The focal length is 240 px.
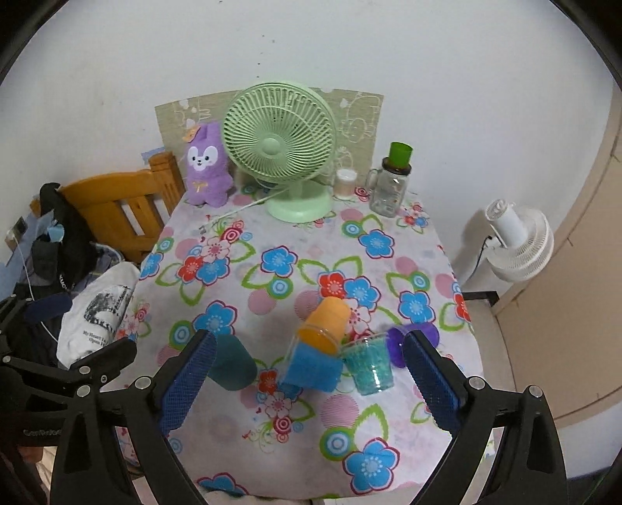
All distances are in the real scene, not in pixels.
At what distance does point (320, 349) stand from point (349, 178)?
0.431m

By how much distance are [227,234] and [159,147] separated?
0.370m

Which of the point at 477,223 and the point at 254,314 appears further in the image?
the point at 477,223

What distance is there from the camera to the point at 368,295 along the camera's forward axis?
438mm

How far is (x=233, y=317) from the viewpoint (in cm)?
40.3

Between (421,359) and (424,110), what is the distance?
2.114 feet

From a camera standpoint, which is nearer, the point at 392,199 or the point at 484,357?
the point at 392,199

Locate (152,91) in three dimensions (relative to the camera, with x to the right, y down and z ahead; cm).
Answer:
(-41.5, -46.4, 40.3)

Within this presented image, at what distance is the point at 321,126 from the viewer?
1.138 ft

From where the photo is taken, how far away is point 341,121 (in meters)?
0.526

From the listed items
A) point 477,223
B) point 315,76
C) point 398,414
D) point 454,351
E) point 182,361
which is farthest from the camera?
point 477,223

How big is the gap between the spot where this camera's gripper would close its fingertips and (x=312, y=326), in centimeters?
20.1

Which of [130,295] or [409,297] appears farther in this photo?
[130,295]

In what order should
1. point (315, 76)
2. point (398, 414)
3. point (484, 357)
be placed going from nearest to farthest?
point (398, 414) → point (315, 76) → point (484, 357)

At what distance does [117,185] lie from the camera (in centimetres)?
56.9

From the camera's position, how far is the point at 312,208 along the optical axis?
0.567 meters

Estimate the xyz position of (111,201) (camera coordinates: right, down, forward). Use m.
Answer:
(-0.711, -0.232, 0.621)

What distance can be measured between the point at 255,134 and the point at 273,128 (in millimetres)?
32

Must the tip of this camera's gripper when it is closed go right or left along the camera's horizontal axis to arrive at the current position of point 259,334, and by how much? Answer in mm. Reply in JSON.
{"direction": "left", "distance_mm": 84}

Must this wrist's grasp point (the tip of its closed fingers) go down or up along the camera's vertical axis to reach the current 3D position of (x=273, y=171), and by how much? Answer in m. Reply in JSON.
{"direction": "up", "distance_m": 0.214}

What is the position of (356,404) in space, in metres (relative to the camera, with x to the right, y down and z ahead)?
(0.072, 0.210, 0.315)

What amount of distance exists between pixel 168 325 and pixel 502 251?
95.6cm

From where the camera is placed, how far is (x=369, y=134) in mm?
549

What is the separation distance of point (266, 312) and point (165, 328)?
0.198 meters

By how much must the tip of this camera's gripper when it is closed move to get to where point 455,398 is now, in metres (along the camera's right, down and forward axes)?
(0.050, 0.010, -0.067)

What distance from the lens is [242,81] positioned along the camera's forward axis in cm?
43.1

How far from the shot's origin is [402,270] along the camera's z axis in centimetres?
47.9
